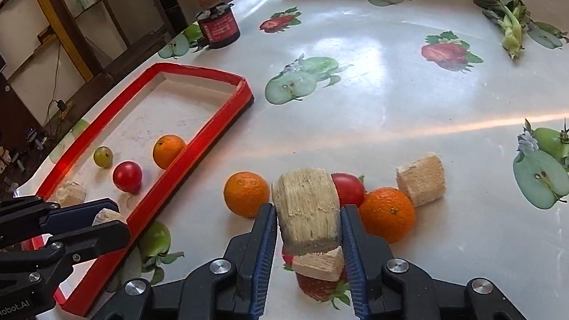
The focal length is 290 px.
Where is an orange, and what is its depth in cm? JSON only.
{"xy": [245, 190], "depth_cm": 20.1}
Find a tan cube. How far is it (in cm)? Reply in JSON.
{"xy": [421, 180], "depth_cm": 17.7}
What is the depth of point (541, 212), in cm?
15.6
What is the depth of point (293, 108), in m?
0.29
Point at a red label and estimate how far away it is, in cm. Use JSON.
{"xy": [224, 27], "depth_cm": 41.0}
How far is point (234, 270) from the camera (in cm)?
7.7
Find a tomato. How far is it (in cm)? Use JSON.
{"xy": [126, 176], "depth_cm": 24.2}
